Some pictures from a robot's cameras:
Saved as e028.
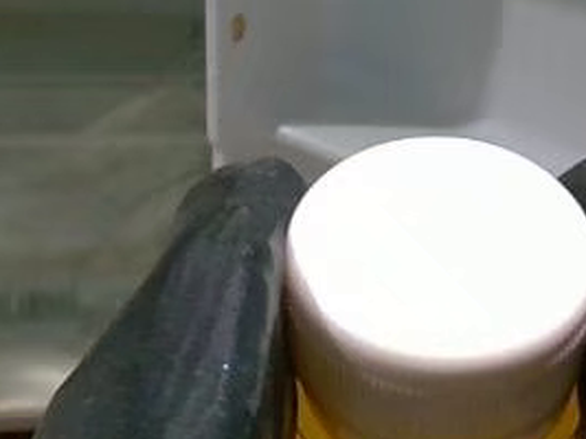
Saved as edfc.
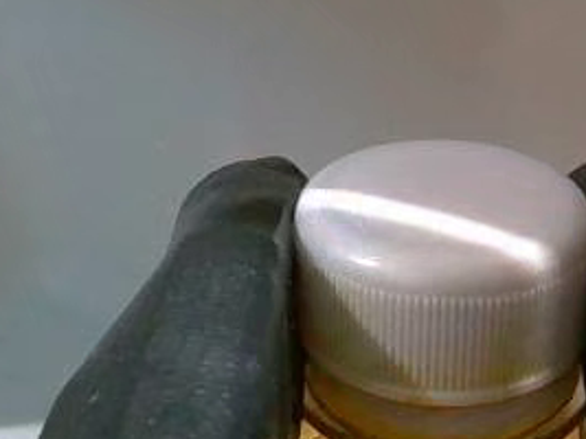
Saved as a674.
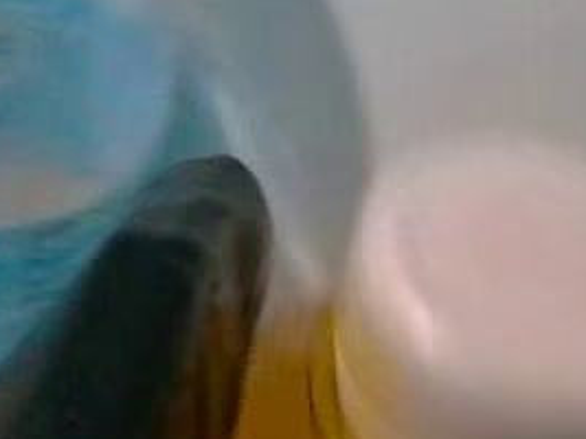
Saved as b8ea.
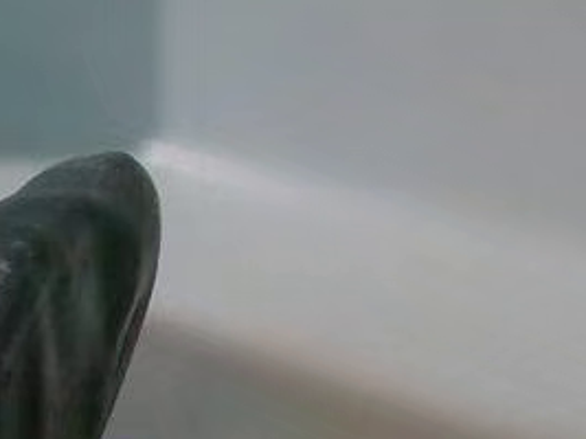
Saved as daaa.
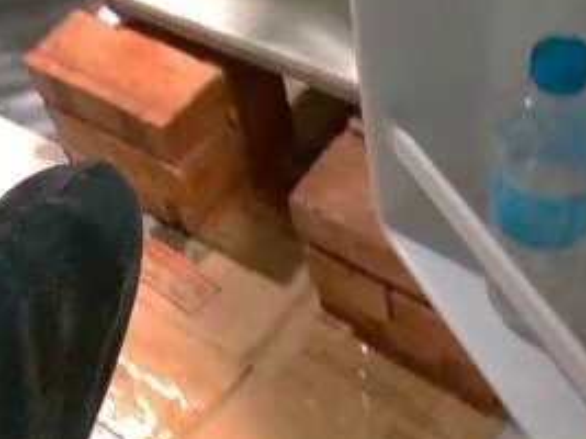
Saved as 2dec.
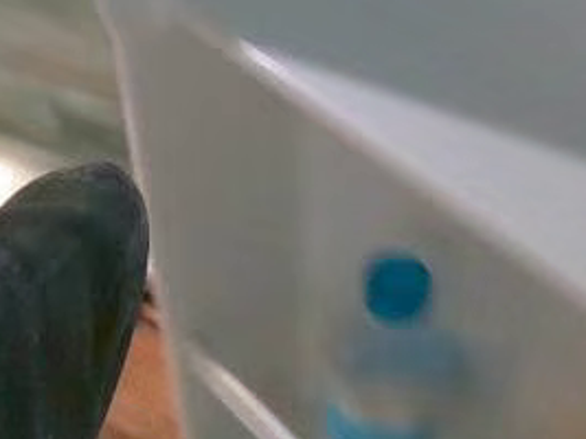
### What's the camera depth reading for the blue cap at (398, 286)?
about 0.360 m

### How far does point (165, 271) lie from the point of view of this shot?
about 0.454 m

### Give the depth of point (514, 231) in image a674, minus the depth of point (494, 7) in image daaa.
-0.362 m

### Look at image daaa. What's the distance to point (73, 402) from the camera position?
about 0.087 m

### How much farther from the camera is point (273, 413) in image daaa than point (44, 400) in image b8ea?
0.792 m

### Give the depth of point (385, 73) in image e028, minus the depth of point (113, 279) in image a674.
0.390 m

